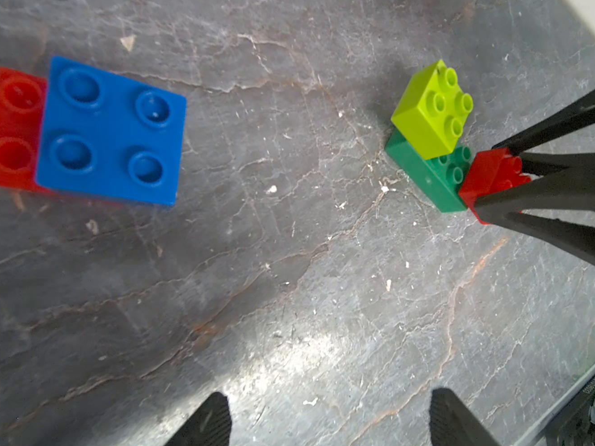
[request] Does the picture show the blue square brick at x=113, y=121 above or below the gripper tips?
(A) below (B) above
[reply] (B) above
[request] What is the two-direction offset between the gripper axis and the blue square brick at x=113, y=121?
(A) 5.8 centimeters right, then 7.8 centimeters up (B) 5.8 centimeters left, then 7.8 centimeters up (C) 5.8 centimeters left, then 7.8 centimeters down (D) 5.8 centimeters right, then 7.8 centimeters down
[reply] (B) 5.8 centimeters left, then 7.8 centimeters up
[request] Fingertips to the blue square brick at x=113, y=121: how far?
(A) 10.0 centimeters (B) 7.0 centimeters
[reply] (A) 10.0 centimeters
